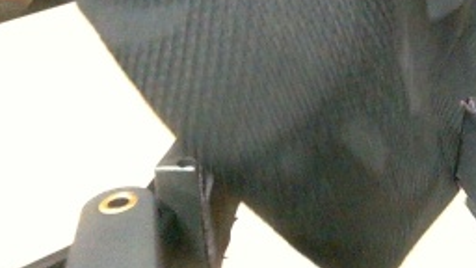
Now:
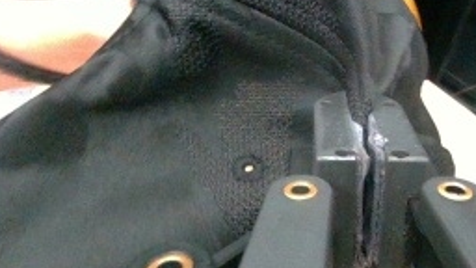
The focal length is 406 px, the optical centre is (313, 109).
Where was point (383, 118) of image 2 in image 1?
moved
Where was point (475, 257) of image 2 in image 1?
on the gripper
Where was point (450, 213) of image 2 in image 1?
on the gripper
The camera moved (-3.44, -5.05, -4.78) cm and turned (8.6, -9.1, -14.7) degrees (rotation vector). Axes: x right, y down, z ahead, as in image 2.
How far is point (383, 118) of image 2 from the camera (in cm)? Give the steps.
Same point in image 1: it moved, so can't triangulate
Estimated depth ≈ 9.8 cm
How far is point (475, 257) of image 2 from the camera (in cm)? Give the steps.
Same point in image 1: it moves with the camera, so can't triangulate
Estimated depth ≈ 5.7 cm
